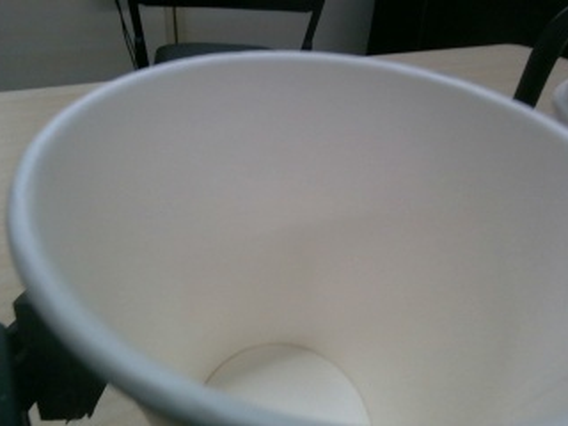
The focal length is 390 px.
Along the optical axis, the spot at pixel 38,84 is offset behind the spot at pixel 284,277 by 1.135 m.
The camera is separated from the spot at pixel 300,158 by 0.097 m.
In camera coordinates, the spot at pixel 339,128 has a depth of 0.094 m.
The spot at pixel 487,141 lies at roughly 0.084 m from the camera.
Straight-line distance, the spot at pixel 339,128 to the spot at pixel 284,277: 0.048 m.
